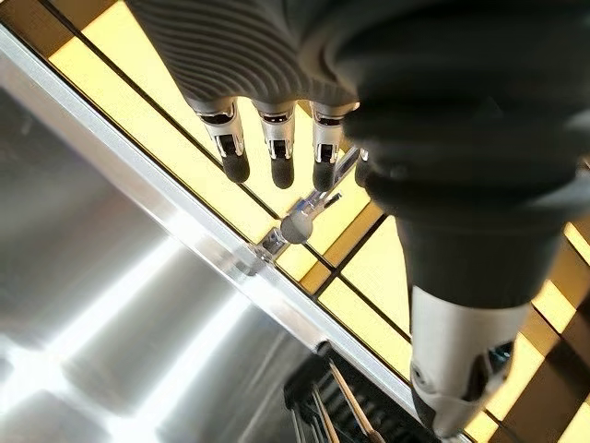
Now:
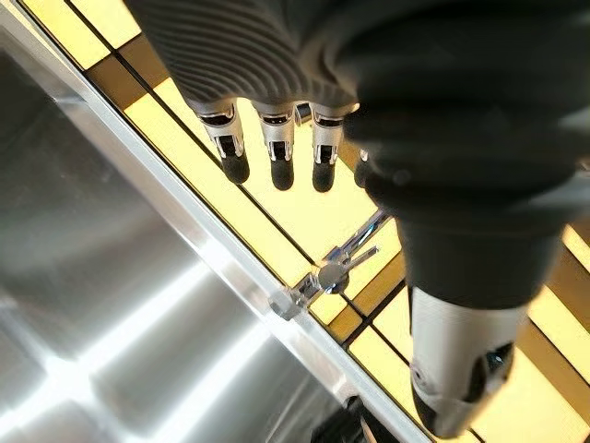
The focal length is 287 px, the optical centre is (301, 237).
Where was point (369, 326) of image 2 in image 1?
[337, 277]
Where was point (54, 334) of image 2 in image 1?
[14, 327]
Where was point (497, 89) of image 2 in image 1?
on the gripper
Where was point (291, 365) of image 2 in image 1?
[265, 324]
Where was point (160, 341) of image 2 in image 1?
[129, 320]
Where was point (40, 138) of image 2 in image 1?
out of view
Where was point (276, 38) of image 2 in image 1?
on the gripper
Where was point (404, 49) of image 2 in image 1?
on the gripper
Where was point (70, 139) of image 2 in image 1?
out of view
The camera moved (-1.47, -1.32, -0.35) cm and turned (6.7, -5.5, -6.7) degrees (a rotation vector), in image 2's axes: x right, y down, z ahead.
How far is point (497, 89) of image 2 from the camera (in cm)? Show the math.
In image 1: it moves with the camera, so can't triangulate
Depth ≈ 4.6 cm
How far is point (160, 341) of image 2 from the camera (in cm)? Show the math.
In image 1: (129, 320)
Lens distortion: small
With the camera's turn undone = (129, 320) rotated by (-6.7, 5.5, 6.7) degrees = (149, 333)
Disparity in x = 149 - 160 = -11 px
Pixels from centre = 149 - 301 = -152 px
Depth = (focal length × move right - pixels from centre × move ahead) / disparity = (287 × (-1.47) - (-152) × (-0.35)) / (-11) = (-421.89 - 53.2) / (-11) = -475.09 / (-11) = 43.2 cm
